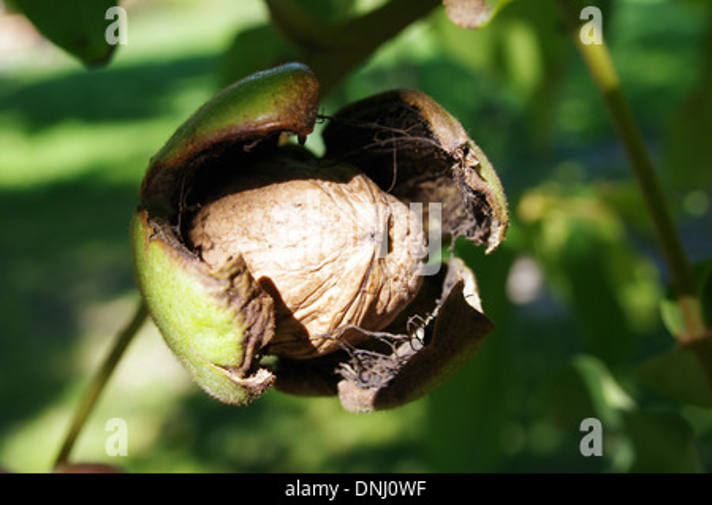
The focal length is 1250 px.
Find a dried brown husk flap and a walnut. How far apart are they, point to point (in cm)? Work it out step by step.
Dried brown husk flap: pixel (423, 160), depth ≈ 22.1 cm
Walnut: pixel (315, 244), depth ≈ 20.1 cm
Difference across the image ≈ 2.4 cm
Depth difference = 22.1 - 20.1 = 2.0 cm
Straight-line distance = sqrt(difference across the image^2 + depth difference^2) = sqrt(2.4^2 + 2.0^2) = 3.1 cm
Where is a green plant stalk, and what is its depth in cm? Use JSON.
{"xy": [102, 380], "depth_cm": 24.0}
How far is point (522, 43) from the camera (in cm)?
33.7
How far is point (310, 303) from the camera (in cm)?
20.2
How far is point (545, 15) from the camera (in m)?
0.325
